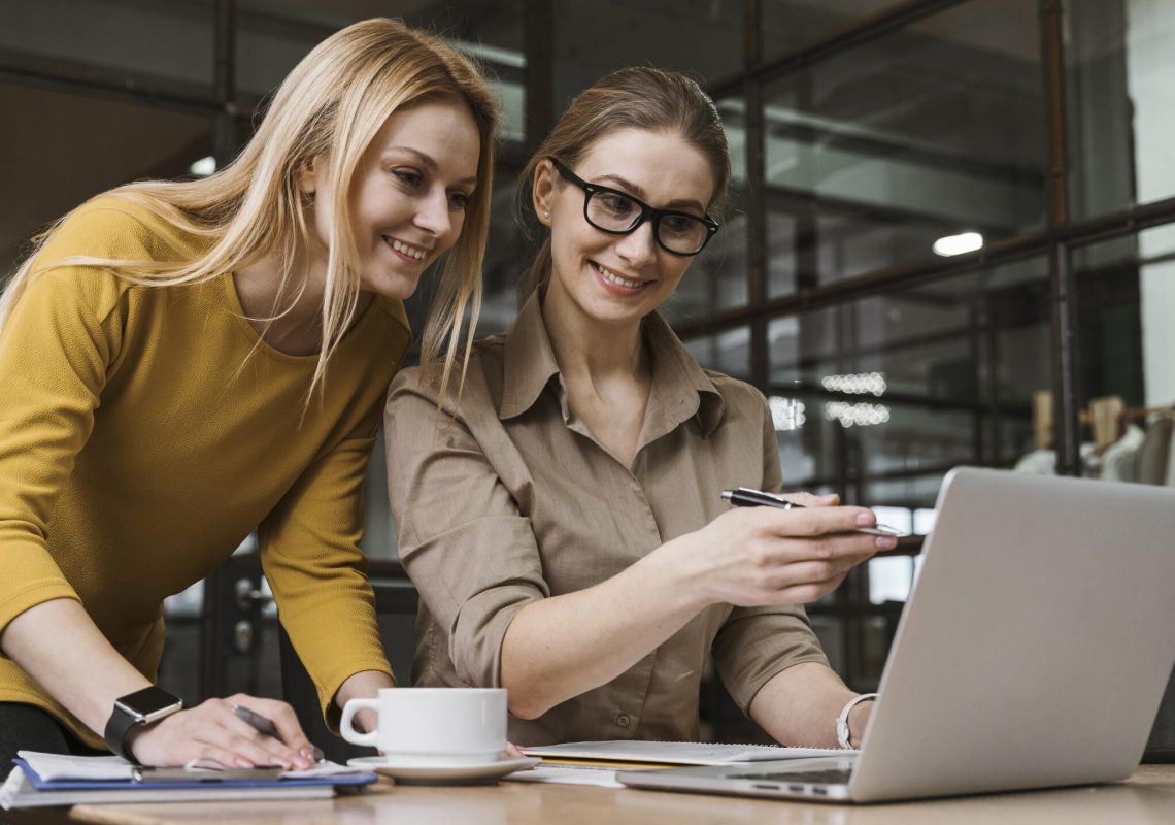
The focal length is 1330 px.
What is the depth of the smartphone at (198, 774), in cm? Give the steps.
Edge pixels: (133, 773), (282, 773)
Real span parallel to the image plane ≈ 10.0 cm
Span in pixels = 282 − 133 = 149 px
Distance from the camera = focal length × real span ÷ span in pixels = 1330 × 10.0 ÷ 149 = 89.3 cm
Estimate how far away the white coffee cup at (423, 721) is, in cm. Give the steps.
Edge pixels: (339, 727), (506, 727)
Real span parallel to the image plane ≈ 12.0 cm
Span in pixels = 506 − 339 = 167 px
Distance from the camera = focal length × real span ÷ span in pixels = 1330 × 12.0 ÷ 167 = 95.6 cm
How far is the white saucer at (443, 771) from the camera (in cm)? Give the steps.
Edge pixels: (348, 764), (538, 762)
Real span parallel to the image plane ≈ 13.7 cm
Span in pixels = √((538 − 348)² + (764 − 762)²) = 190 px
Distance from the camera = focal length × real span ÷ span in pixels = 1330 × 13.7 ÷ 190 = 95.9 cm
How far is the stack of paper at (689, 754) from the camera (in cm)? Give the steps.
Edge pixels: (523, 752), (856, 752)
Real span parallel to the image plane ≈ 28.4 cm
Span in pixels = 856 − 523 = 333 px
Distance from the camera = focal length × real span ÷ span in pixels = 1330 × 28.4 ÷ 333 = 113.4 cm
